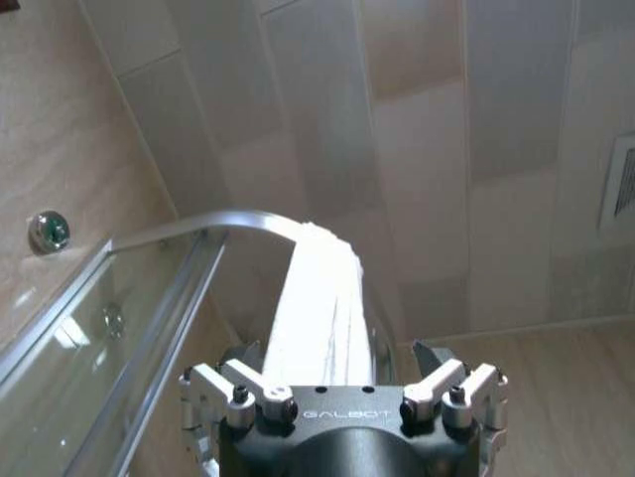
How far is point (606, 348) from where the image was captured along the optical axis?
1.318 meters

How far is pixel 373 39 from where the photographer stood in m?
1.018

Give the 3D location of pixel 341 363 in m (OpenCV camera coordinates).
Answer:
(0.042, 0.173, 0.618)

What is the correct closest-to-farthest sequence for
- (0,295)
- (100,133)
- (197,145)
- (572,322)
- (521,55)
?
(0,295), (521,55), (100,133), (197,145), (572,322)

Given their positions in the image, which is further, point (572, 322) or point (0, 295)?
point (572, 322)

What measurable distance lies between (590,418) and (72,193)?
1.868m

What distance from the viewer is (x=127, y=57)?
1.133 metres

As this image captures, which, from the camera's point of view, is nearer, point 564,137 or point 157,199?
point 564,137

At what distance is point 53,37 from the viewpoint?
98.5cm

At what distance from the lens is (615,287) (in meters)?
1.311

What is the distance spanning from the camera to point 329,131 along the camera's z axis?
1.166 metres

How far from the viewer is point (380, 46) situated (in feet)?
3.362

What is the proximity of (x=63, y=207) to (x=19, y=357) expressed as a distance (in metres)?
0.335

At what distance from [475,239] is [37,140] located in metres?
1.487

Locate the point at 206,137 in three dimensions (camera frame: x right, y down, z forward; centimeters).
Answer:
(-43.3, -30.2, 123.1)

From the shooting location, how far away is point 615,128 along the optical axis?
1.050 metres

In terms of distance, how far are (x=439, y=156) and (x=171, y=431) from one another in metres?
1.251
